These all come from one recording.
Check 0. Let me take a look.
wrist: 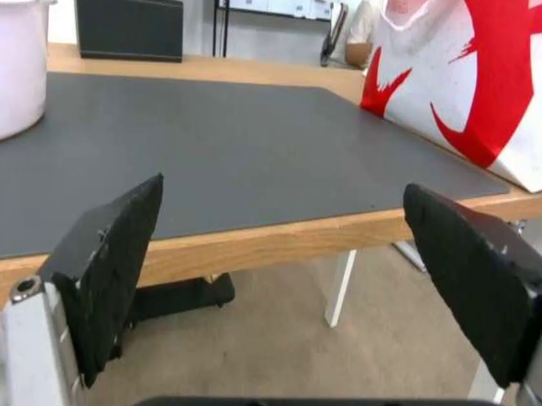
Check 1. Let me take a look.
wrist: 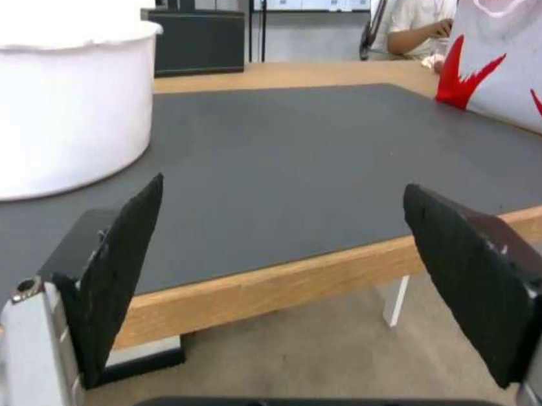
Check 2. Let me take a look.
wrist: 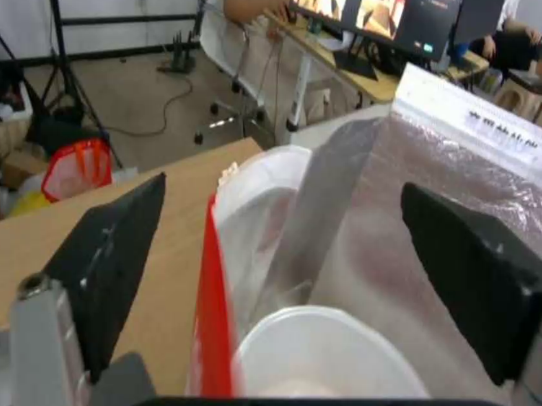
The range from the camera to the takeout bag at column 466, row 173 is 283 mm.
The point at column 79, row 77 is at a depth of 2382 mm.
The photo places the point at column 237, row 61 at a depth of 1816 mm.
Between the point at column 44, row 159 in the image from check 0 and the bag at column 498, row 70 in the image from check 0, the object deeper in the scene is the bag at column 498, row 70 in the image from check 0.
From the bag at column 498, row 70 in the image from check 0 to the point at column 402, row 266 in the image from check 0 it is 1534 mm.
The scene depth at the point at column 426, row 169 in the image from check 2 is 293 mm.
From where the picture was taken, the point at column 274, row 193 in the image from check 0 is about 295 mm away.
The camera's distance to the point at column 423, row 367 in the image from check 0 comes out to 1255 mm.
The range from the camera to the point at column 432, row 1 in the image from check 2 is 1199 mm.
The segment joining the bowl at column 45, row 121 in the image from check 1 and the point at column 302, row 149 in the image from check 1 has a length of 251 mm.
